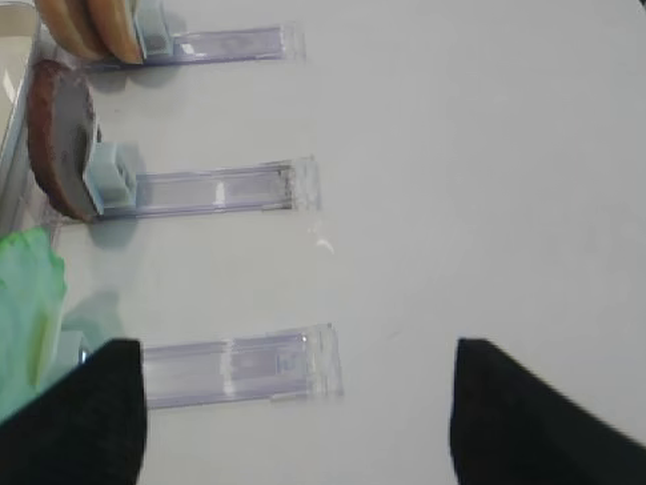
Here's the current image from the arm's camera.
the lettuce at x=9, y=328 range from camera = 26.8cm.
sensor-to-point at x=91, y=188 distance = 38.1cm.
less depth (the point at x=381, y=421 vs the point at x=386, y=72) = The point at x=381, y=421.
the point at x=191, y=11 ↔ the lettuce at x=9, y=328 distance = 34.9cm.
